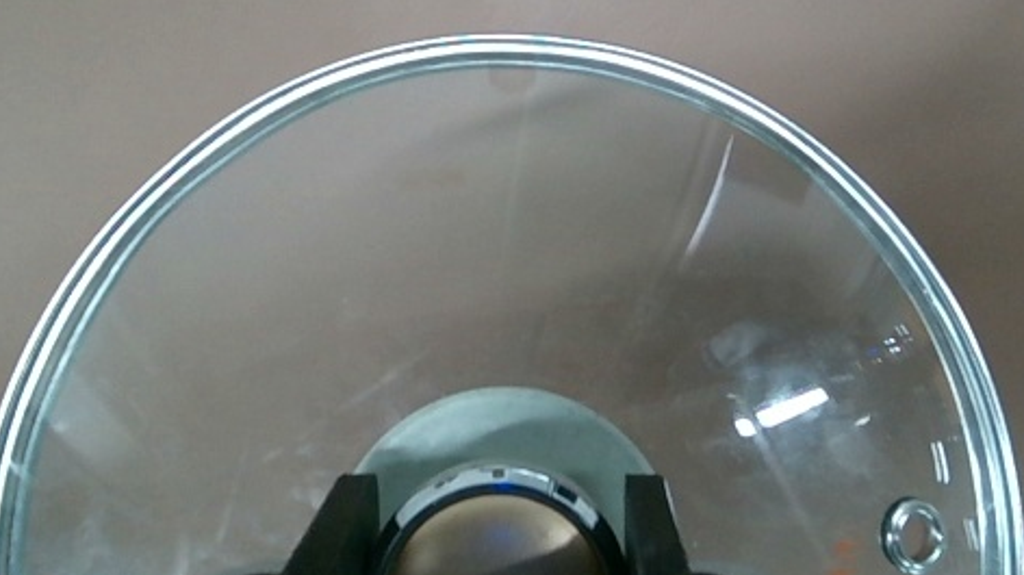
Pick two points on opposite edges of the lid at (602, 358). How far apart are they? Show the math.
Real span ≈ 22.4 cm
Edge pixels: (30, 339), (985, 371)
Apparent span = √((985 − 30)² + (371 − 339)²) = 956 px
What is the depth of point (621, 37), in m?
0.38
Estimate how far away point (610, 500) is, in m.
0.17
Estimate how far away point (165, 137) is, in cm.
41.0
